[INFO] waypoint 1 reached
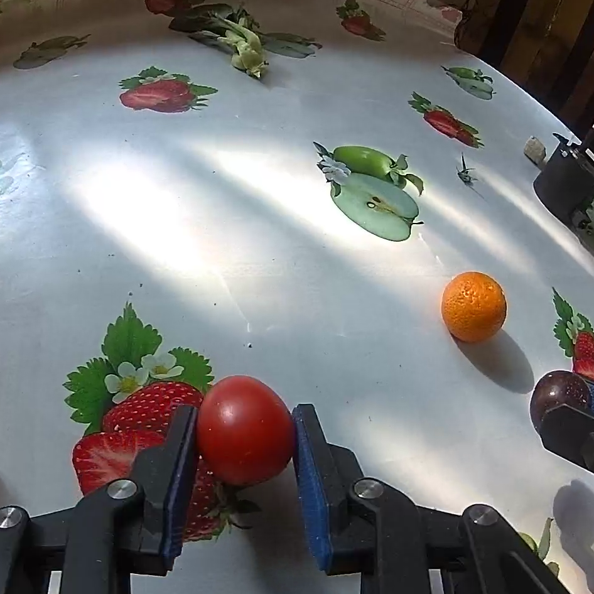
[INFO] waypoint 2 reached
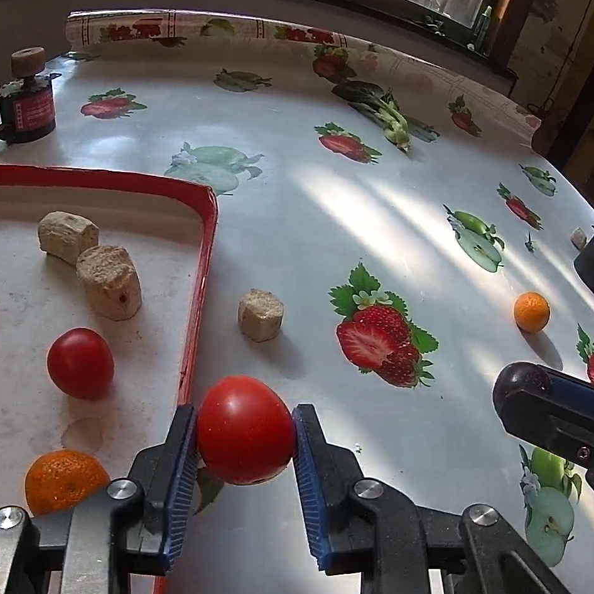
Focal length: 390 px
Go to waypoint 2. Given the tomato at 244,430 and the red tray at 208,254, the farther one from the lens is the red tray.
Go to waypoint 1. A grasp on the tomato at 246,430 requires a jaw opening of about 2.8 centimeters.
